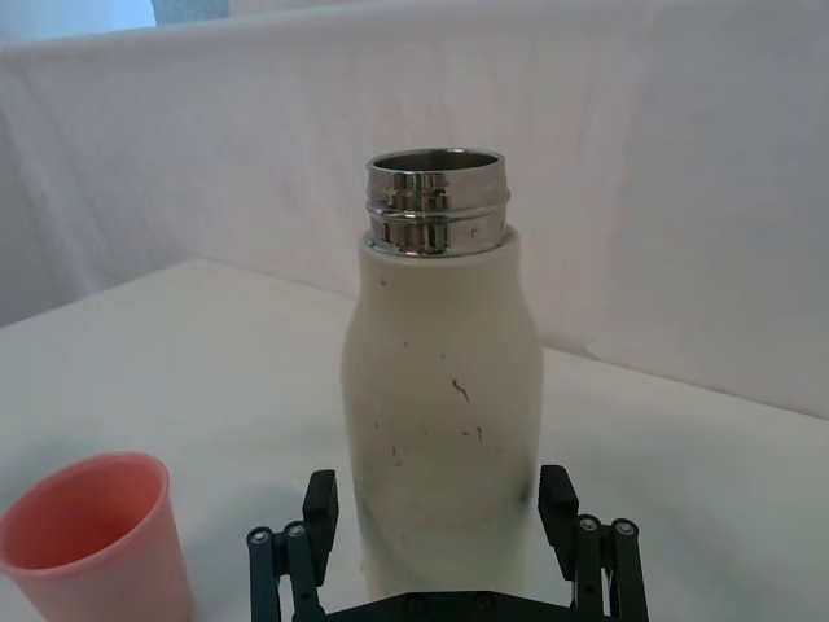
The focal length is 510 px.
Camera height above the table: 24.9 cm
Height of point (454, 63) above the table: 25.0 cm
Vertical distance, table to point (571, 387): 0.0 cm
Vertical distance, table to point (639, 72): 23.9 cm
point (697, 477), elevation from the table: 0.0 cm
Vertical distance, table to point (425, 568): 10.2 cm
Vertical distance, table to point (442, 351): 18.0 cm
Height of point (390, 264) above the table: 20.2 cm
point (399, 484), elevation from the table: 13.6 cm
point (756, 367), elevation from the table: 3.1 cm
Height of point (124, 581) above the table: 6.2 cm
